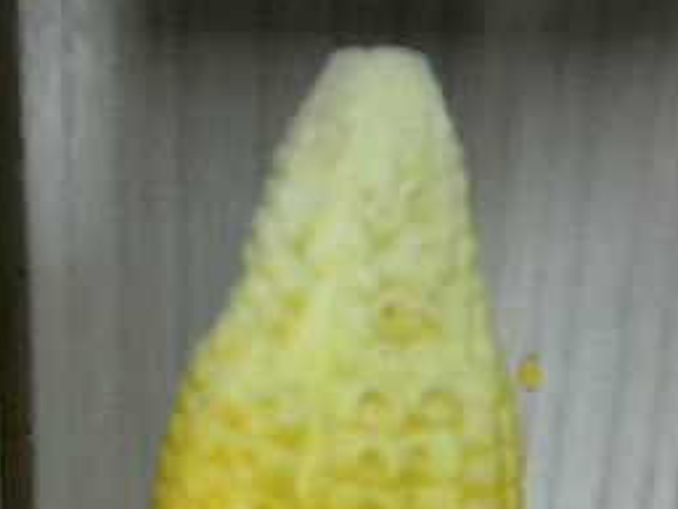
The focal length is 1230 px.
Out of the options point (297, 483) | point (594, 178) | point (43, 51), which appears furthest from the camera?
point (594, 178)

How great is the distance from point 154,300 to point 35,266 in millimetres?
19

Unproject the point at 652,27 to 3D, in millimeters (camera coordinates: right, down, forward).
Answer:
(46, -33, 188)

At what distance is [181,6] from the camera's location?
0.174 meters

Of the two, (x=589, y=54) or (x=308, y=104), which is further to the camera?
(x=589, y=54)

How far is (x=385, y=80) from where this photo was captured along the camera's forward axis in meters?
0.125

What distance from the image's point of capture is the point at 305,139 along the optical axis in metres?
0.126

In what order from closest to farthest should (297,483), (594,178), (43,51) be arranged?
(297,483), (43,51), (594,178)

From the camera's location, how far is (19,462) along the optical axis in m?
0.186

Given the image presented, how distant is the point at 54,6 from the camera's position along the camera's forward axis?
170 millimetres

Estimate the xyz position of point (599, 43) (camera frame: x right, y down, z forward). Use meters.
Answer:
(0.038, -0.031, 0.188)

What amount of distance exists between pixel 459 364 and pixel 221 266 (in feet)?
0.217

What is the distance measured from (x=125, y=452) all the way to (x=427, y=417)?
0.254ft

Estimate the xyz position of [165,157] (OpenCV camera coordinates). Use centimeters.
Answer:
(-2.5, -1.4, 17.9)

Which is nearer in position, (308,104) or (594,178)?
(308,104)

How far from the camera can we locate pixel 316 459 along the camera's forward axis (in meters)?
0.124

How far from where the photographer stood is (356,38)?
180 millimetres

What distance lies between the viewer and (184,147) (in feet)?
0.587

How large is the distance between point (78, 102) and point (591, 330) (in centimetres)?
8.7

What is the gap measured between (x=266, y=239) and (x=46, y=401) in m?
0.073

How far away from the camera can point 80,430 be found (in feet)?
0.612

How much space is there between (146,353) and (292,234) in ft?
0.220

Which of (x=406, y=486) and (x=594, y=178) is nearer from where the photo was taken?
(x=406, y=486)
